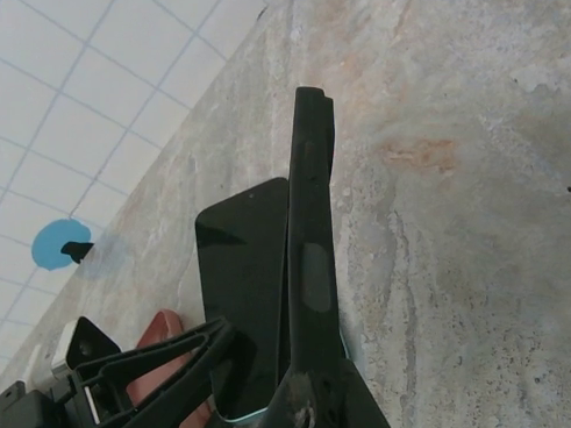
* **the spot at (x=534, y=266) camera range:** 17 cm
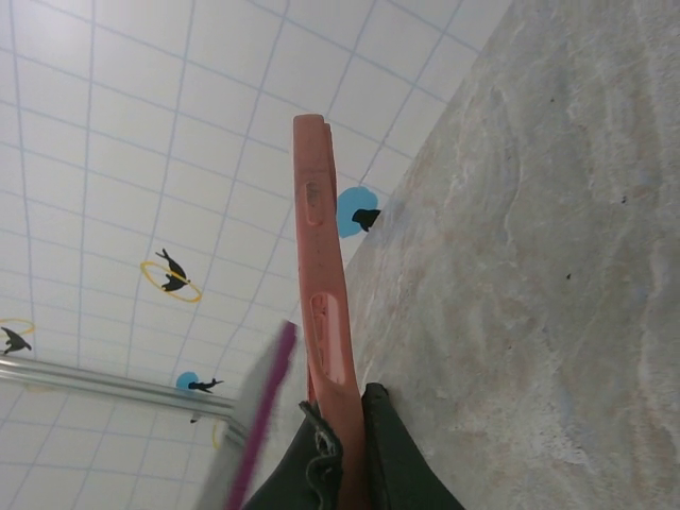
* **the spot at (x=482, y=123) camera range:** 37 cm
